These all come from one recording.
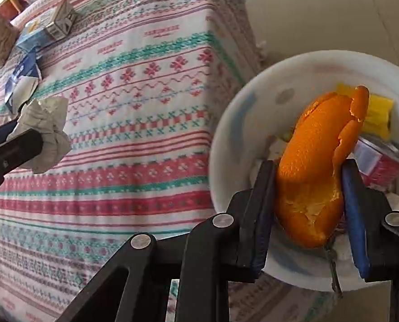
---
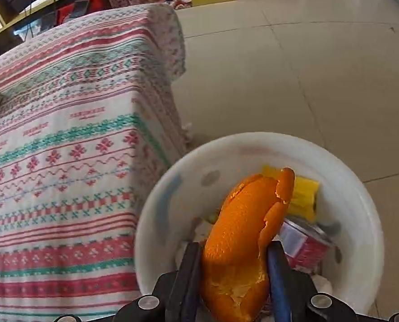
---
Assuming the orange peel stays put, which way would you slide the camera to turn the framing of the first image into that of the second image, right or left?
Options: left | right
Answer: right
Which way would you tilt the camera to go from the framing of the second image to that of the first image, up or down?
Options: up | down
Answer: down
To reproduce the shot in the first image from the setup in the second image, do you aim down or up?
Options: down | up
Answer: down
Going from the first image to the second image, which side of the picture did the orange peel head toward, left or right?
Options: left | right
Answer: left
